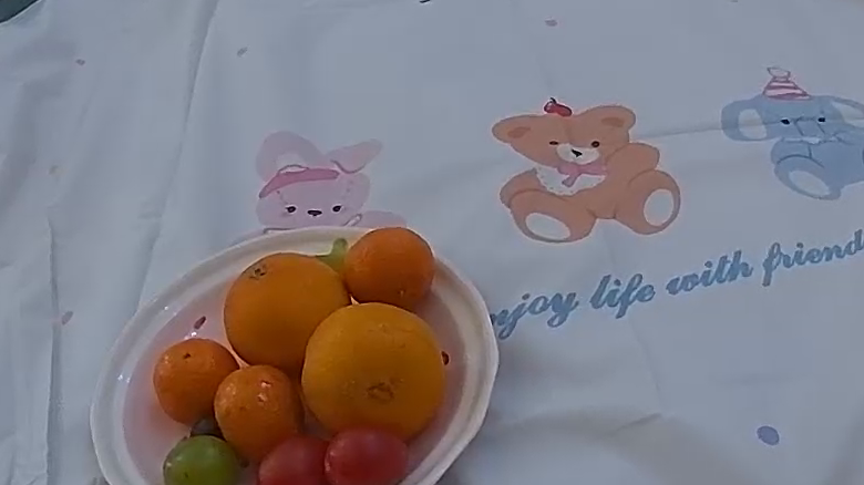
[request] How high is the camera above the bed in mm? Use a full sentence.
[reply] The camera is 251 mm above the bed.
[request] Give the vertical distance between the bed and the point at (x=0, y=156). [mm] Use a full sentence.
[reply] Relative to the bed, the height of the point at (x=0, y=156) is 52 mm.
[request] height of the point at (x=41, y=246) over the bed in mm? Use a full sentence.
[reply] Relative to the bed, the height of the point at (x=41, y=246) is 19 mm.
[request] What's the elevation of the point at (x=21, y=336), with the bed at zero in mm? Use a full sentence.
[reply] The point at (x=21, y=336) is 17 mm above the bed.
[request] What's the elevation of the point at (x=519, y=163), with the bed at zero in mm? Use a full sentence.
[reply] Measured up from the bed, the point at (x=519, y=163) is at 0 mm.
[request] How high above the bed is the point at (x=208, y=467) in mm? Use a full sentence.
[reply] The point at (x=208, y=467) is 17 mm above the bed.
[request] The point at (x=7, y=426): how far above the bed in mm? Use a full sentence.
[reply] The point at (x=7, y=426) is 17 mm above the bed.
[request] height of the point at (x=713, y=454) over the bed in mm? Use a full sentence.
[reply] Relative to the bed, the height of the point at (x=713, y=454) is 0 mm.
